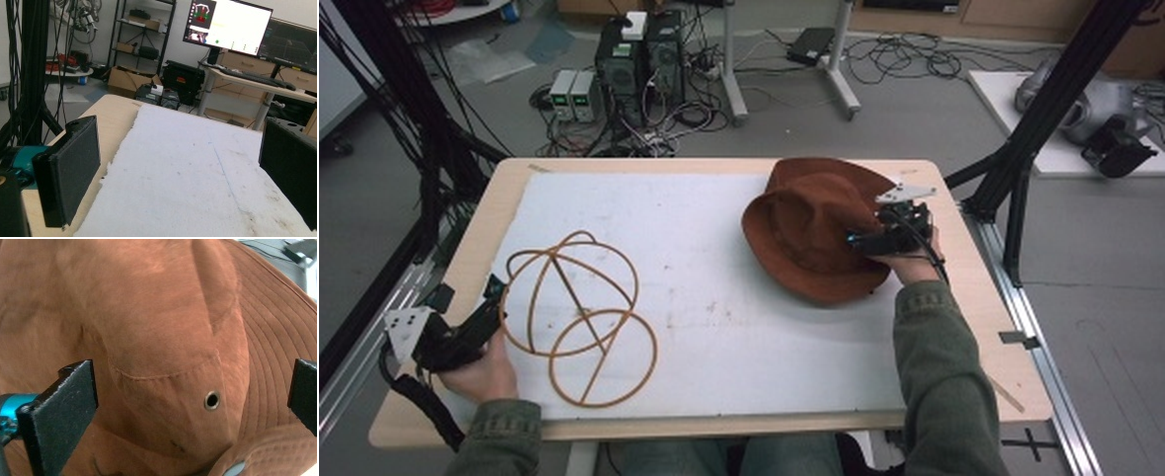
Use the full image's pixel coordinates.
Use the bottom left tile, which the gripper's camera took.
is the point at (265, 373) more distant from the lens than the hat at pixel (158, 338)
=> yep
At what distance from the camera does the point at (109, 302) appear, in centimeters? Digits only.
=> 8.4
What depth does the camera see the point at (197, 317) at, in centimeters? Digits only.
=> 8.7
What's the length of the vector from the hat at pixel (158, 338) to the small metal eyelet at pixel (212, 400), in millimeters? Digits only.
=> 33
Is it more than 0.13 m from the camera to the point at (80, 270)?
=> nope
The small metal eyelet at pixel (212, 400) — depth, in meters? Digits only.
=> 0.086
